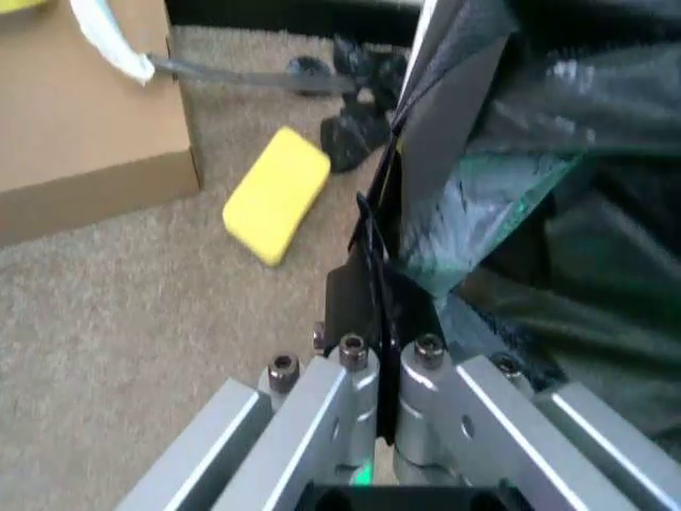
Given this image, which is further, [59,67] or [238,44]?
[238,44]

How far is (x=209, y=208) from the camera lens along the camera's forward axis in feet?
1.189

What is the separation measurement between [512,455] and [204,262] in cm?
32.3

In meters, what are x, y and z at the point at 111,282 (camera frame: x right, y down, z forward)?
(-0.212, 0.016, 0.318)

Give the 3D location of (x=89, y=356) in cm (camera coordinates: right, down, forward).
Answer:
(-21.5, 6.2, 29.5)

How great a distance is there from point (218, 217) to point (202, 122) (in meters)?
0.097

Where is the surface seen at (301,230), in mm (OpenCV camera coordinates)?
(-40, -23, 373)

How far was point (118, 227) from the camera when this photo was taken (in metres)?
0.338

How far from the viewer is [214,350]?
0.315 metres

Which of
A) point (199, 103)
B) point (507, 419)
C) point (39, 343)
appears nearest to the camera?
point (507, 419)

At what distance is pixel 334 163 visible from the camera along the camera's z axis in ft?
1.322

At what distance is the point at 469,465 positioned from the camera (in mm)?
78

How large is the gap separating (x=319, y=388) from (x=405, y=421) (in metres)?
0.031

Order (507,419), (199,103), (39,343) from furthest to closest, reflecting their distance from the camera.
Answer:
(199,103) → (39,343) → (507,419)

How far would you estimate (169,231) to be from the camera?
346mm

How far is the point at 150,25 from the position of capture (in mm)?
358

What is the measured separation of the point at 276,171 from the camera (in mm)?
361

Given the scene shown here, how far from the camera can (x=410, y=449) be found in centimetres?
9.6

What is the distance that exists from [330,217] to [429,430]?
30.4 centimetres

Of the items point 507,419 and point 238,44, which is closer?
point 507,419

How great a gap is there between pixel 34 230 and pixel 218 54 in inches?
9.79

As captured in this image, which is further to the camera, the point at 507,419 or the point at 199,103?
the point at 199,103

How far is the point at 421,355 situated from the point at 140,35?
15.44 inches
